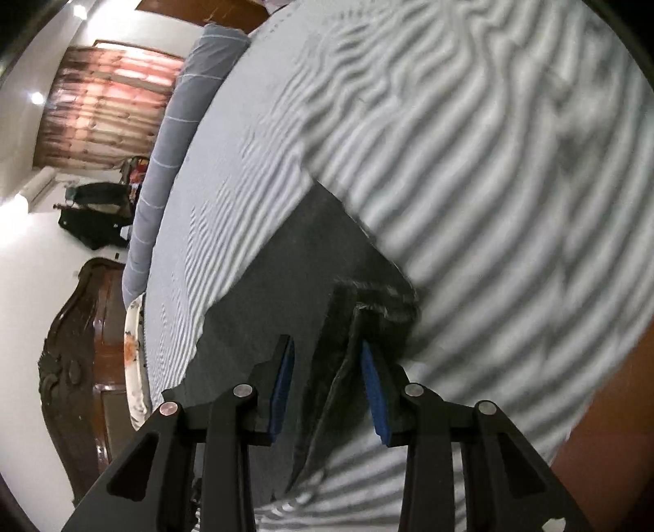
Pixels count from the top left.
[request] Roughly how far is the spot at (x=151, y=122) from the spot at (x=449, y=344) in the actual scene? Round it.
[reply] Roughly 367 cm in a straight line.
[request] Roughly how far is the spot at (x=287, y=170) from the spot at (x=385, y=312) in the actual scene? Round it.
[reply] Roughly 14 cm in a straight line.
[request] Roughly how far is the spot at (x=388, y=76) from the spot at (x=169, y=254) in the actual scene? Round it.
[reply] Roughly 60 cm in a straight line.
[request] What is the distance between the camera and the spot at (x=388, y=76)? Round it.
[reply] It's 12 cm away.
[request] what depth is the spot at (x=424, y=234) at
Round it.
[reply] Depth: 11 cm.
